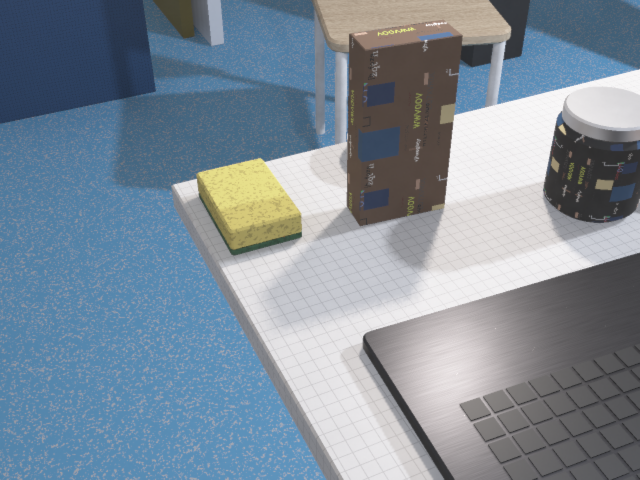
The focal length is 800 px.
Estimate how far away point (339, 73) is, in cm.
187.5
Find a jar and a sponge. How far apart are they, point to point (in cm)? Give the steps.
Jar: pixel (596, 155), depth ≈ 70.7 cm
Sponge: pixel (249, 206), depth ≈ 73.1 cm
Gap across the image ≈ 31.2 cm
Depth gap = 73.1 - 70.7 = 2.4 cm
Straight-line distance = sqrt(gap across the image^2 + depth gap^2) = sqrt(31.2^2 + 2.4^2) = 31.3 cm
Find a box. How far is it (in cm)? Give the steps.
Pixel: (400, 119)
Opposite edges: (403, 216), (406, 25)
Size in the image = sqrt((406 - 403)^2 + (216 - 25)^2) = 191 px
True size ≈ 18.0 cm
Depth = focal length * true size / size in the image = 800 * 18.0 / 191 = 75.4 cm
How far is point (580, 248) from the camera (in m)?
0.724
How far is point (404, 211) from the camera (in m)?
0.759
